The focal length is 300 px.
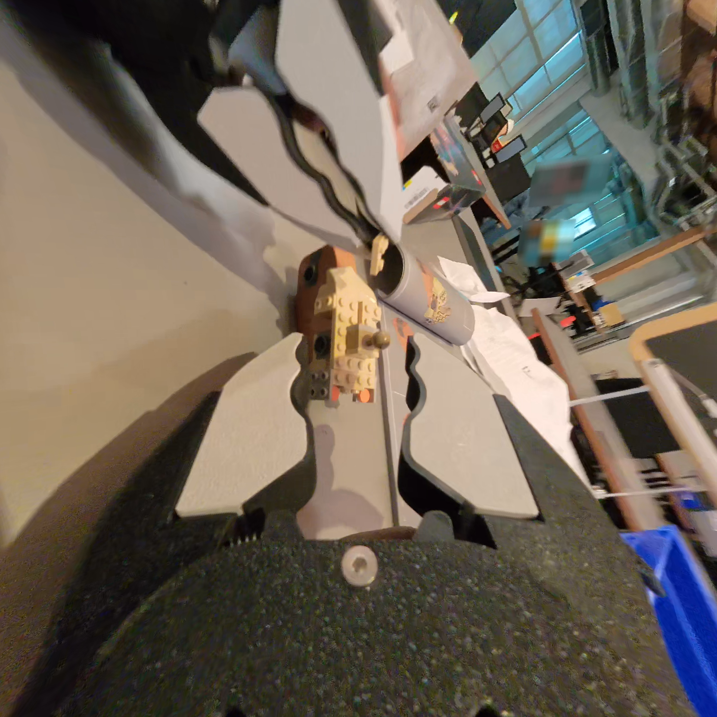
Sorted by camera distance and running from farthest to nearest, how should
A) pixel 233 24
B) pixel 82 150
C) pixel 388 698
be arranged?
pixel 82 150, pixel 233 24, pixel 388 698

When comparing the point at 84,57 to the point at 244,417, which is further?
the point at 84,57

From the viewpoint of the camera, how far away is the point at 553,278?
400.3 cm

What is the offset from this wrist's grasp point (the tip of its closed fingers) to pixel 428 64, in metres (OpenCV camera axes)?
(0.074, -0.303, 0.176)

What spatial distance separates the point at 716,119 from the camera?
13.708ft

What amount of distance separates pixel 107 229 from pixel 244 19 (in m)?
0.102

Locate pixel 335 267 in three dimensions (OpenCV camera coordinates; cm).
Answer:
(-1.3, -5.3, 17.5)

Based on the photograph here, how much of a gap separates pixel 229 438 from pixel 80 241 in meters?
0.124

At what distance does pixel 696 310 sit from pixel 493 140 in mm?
5218

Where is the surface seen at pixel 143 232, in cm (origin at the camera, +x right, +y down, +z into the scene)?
(-10.8, -6.3, 15.1)

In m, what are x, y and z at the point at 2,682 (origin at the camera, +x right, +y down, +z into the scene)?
(-0.091, 0.083, 0.077)

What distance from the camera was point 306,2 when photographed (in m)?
0.099

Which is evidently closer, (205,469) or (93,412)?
(205,469)

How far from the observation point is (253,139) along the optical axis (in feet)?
0.404

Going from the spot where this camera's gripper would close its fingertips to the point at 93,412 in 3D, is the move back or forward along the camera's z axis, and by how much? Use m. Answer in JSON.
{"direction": "back", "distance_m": 0.034}

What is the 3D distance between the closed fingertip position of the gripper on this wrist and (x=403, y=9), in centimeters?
39.8

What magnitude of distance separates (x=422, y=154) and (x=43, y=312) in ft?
1.358

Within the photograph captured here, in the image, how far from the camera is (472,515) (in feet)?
0.204

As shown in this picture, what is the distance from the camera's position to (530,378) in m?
0.385

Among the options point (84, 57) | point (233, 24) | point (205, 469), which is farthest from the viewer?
point (84, 57)

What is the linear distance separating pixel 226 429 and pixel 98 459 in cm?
6.6

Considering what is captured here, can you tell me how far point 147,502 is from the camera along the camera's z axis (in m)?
0.062

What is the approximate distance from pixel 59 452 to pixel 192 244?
0.117 m

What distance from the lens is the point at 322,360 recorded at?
165 millimetres

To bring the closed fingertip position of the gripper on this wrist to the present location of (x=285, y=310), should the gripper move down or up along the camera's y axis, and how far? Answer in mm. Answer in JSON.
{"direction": "up", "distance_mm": 21}

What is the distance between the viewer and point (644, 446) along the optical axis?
2039mm

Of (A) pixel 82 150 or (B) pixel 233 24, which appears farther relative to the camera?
(A) pixel 82 150
